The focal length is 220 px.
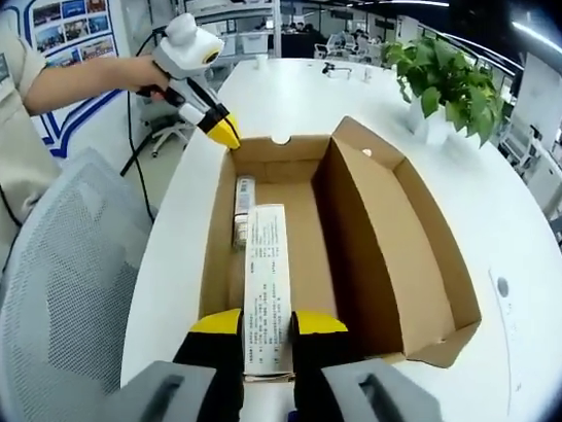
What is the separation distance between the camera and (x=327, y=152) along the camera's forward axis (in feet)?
1.026

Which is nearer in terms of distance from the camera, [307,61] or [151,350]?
[151,350]

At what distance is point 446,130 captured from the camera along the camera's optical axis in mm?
447

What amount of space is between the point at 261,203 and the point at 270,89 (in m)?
0.602

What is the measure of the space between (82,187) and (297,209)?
323 millimetres

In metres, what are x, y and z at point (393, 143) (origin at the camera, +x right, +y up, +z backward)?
(0.280, 0.167, -0.468)

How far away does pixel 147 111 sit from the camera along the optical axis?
157.4 cm

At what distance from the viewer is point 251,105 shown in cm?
60.9

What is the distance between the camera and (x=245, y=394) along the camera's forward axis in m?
0.160

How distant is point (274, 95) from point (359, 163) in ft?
1.732

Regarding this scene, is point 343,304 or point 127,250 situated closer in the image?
point 343,304

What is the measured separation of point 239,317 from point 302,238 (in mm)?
197

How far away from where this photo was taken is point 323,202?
32.6 cm

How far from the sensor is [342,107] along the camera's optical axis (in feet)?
1.979

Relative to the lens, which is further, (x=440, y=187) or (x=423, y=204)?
(x=440, y=187)

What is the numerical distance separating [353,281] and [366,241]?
0.051 meters

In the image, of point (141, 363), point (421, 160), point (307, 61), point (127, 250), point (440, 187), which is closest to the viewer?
point (141, 363)

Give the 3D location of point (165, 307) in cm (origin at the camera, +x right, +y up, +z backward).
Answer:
(-14.2, -11.9, -22.2)

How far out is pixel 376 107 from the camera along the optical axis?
2.060ft

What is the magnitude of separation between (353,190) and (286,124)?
1.133 feet

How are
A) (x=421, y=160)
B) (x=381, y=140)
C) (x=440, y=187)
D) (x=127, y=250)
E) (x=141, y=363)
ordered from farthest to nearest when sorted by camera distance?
(x=421, y=160), (x=440, y=187), (x=381, y=140), (x=127, y=250), (x=141, y=363)

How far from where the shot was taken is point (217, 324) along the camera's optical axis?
89 mm

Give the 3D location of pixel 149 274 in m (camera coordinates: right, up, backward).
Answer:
(-0.180, -0.087, -0.250)
